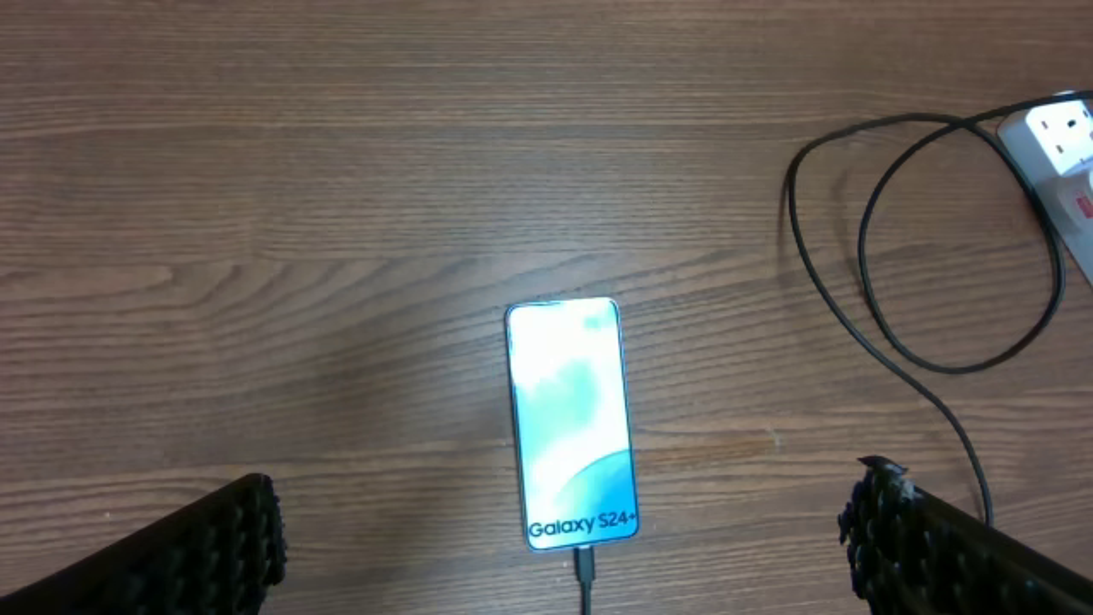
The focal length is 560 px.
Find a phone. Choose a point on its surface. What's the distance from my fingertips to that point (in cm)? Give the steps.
Where the fingertips would meet: pixel (542, 505), depth ≈ 9.5 cm
Phone: pixel (567, 369), depth ≈ 36.5 cm
Forward = object depth − fingertip depth = 36.5 − 9.5 = 27.0 cm
Right of the fingertips ≈ 1.4 cm
Down from the fingertips ≈ 0.6 cm
Straight-line distance = √(forward² + right² + down²) = √(27.0² + 1.4² + 0.6²) = 27.0 cm
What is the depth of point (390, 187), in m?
0.37
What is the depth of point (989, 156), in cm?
45.0
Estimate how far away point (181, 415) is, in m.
0.33
